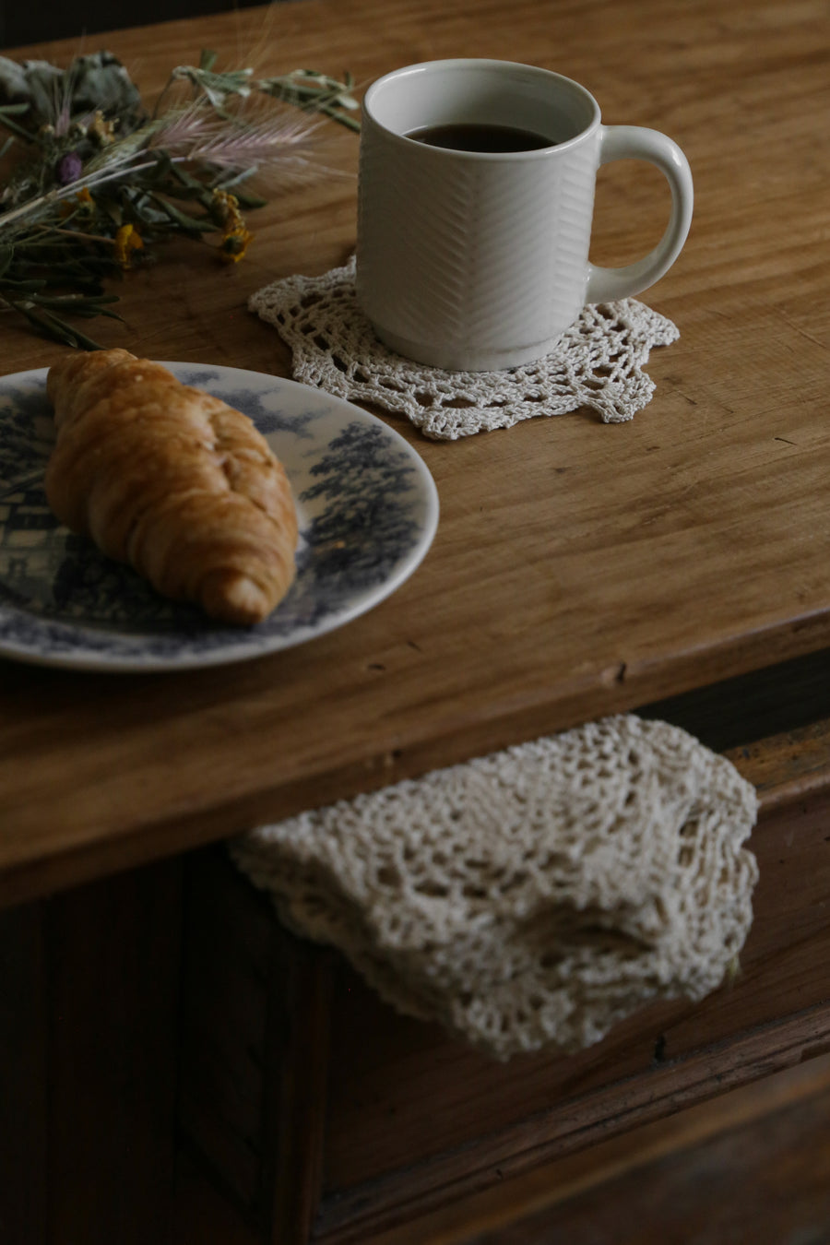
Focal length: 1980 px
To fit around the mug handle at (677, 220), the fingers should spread 1.6 inches.
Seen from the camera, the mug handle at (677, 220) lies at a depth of 29.3 inches.
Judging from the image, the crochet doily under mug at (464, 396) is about 6.1 inches long.
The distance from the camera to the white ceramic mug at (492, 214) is 27.6 inches.
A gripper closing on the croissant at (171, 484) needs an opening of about 2.4 inches.
